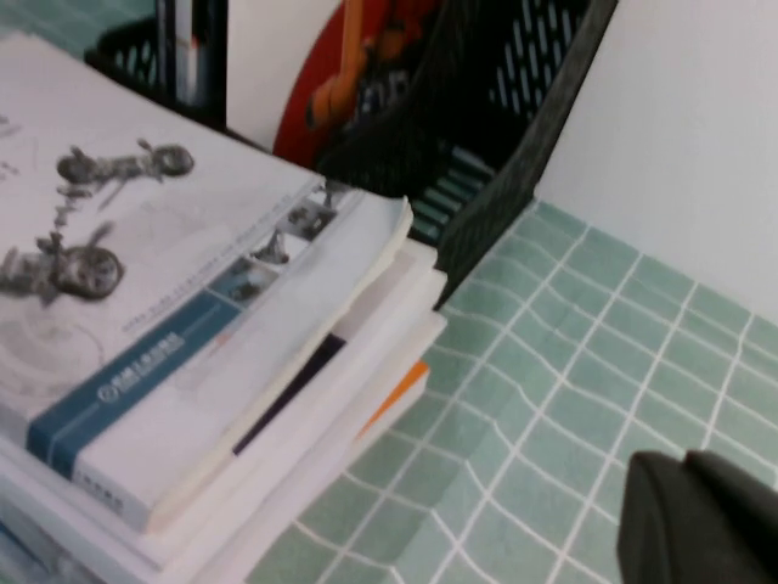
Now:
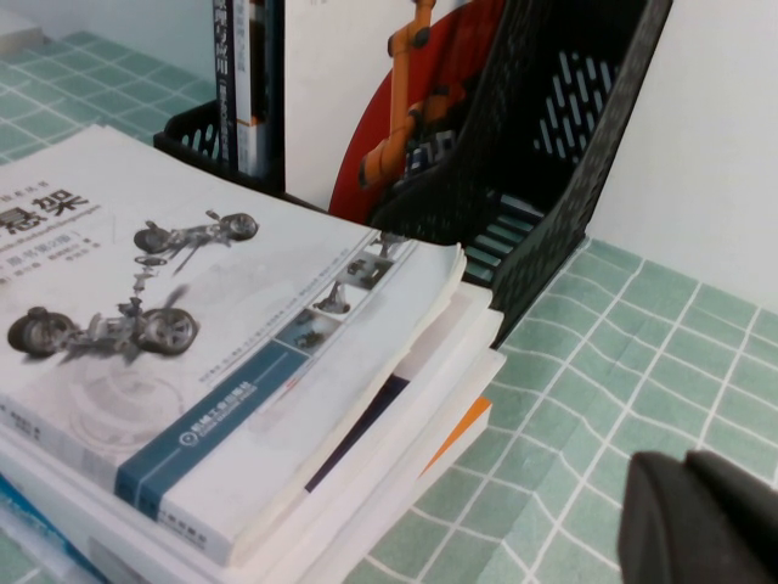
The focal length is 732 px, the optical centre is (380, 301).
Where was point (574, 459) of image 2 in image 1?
[507, 428]
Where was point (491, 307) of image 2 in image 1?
[435, 267]
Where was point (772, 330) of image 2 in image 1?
[707, 306]
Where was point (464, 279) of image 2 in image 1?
[410, 235]
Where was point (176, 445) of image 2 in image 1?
[94, 400]
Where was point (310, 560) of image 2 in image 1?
[233, 527]
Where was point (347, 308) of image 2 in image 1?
[285, 259]
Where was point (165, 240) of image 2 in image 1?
[91, 170]
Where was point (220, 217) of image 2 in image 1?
[153, 148]
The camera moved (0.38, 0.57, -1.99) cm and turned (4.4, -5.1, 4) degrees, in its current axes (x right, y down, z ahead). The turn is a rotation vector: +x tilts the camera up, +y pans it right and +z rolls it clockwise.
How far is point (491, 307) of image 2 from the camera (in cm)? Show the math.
Match in image 1: (435, 267)
Lens distortion: small
Corrected for the turn = (435, 267) rotated by (-4.4, 5.1, -4) degrees = (500, 317)
Shift in y = 317 - 307 = 10 px
Pixels from centre = 317 - 301 = 16 px
Depth = (focal length * move down - pixels from centre * move ahead) / shift = (732 * 0.57 - 16 * (-1.99)) / 10 = (417.24 - (-31.84)) / 10 = 449.08 / 10 = 44.9 cm
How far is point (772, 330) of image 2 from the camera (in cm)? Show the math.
Match in image 1: (707, 306)
Lens distortion: small
Corrected for the turn = (707, 306) rotated by (-4.4, 5.1, -4) degrees = (791, 338)
Shift in x = 791 - 772 = 19 px
Pixels from centre = 791 - 380 = 411 px
Depth = (focal length * move right - pixels from centre * move ahead) / shift = (732 * 0.38 - 411 * (-1.99)) / 19 = (278.16 - (-817.89)) / 19 = 1096.05 / 19 = 57.7 cm
